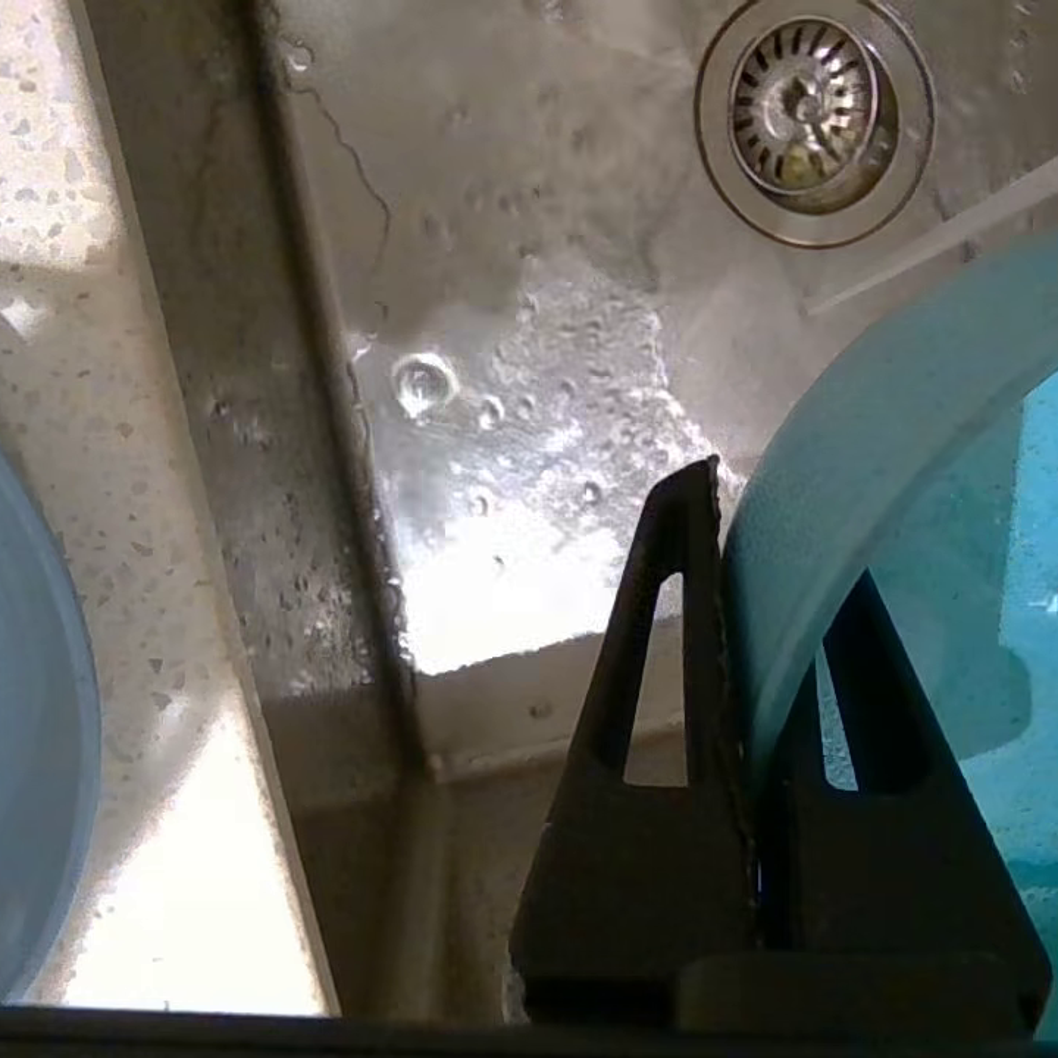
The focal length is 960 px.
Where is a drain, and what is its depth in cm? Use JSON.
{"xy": [813, 149], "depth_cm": 44.1}
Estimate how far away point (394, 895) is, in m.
0.332
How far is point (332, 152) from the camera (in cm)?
39.9
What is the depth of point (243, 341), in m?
0.275
